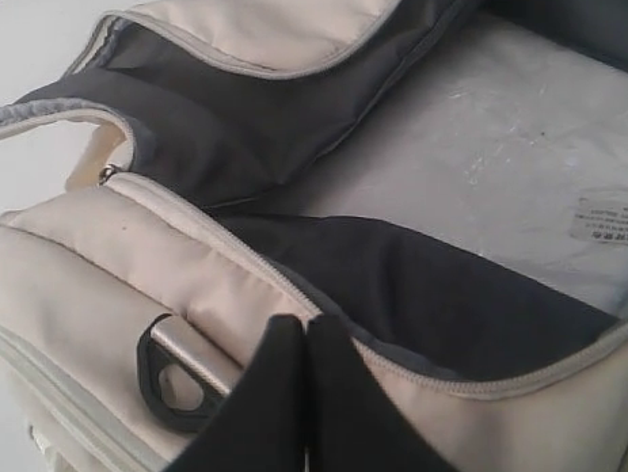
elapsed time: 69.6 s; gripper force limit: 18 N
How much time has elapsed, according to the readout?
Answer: The elapsed time is 69.6 s.
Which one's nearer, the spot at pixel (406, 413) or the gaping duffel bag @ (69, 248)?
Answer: spot at pixel (406, 413)
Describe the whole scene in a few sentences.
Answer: A pale beige or pinkish fabric bag lies unzipped on a light surface, showing its dark lining. A clear plastic package with a small printed label is inside the opening. The dark tips of a gripper reach in from the bottom of the view.
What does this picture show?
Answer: It shows a gripper held over an open, light-coloured zippered bag with something wrapped in plastic inside.
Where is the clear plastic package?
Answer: It is inside the open bag.
